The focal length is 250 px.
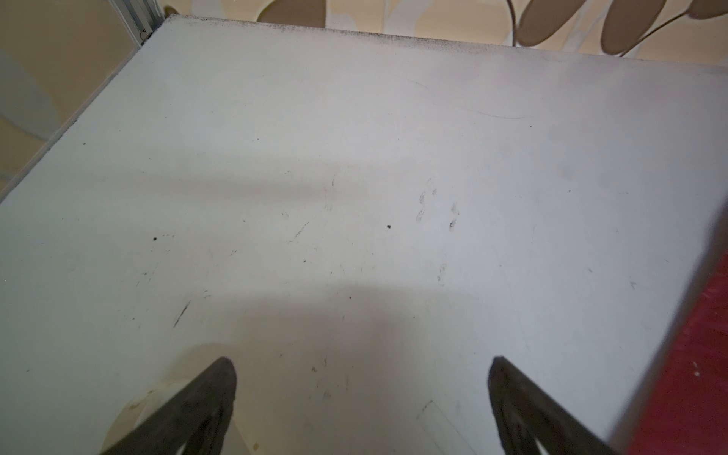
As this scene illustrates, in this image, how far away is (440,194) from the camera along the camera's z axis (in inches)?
8.06

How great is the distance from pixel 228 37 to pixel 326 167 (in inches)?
10.02

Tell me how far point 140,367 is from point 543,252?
26.2cm

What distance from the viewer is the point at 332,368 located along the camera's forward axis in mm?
140

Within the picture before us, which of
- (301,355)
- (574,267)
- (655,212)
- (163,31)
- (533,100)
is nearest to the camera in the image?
(301,355)

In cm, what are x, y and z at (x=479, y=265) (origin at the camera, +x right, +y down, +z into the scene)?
(8.1, 2.5, 17.5)

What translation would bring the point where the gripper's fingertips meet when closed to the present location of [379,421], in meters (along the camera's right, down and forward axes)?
(0.009, 0.041, 0.035)

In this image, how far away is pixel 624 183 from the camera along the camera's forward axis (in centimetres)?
22.4

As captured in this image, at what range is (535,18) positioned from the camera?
1.135 ft

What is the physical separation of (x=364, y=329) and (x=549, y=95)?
0.323 meters

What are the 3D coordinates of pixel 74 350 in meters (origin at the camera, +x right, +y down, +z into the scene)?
(-0.160, 0.064, 0.140)

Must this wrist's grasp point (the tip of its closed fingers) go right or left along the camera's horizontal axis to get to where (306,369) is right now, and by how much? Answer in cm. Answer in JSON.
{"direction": "left", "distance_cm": 3.0}

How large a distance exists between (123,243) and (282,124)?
15.1 centimetres

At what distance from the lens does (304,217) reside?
19.0cm

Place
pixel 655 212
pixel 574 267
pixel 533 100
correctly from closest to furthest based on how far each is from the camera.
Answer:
pixel 574 267 < pixel 655 212 < pixel 533 100

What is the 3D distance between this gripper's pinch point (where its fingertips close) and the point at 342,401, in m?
0.053

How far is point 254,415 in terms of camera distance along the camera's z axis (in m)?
0.127

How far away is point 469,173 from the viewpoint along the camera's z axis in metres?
0.219

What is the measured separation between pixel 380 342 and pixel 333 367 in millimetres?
29

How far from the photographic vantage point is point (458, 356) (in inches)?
5.75

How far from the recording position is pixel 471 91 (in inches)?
11.30

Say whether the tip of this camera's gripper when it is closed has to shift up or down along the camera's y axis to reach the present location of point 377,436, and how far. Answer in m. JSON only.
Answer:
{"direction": "down", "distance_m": 0.046}

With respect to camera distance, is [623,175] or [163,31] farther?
[163,31]

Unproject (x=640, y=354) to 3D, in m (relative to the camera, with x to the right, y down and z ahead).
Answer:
(0.166, 0.072, 0.152)

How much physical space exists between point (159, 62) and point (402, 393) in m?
0.385

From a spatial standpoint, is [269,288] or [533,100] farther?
[533,100]

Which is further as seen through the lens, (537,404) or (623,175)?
(623,175)
